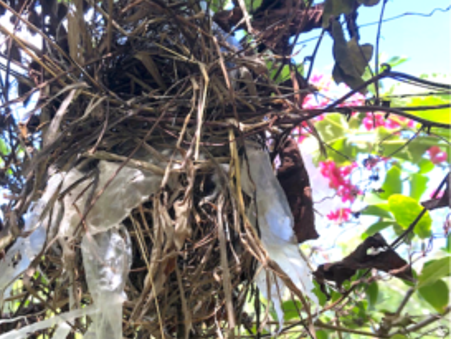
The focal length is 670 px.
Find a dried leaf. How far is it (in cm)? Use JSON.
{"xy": [365, 262], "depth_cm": 32.6}
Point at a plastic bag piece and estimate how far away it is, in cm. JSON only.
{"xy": [275, 229], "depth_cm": 31.3}
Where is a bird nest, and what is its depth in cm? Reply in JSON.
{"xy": [164, 136], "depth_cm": 31.2}
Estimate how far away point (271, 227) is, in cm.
31.3
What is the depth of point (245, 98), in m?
0.30
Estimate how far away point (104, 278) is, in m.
0.28
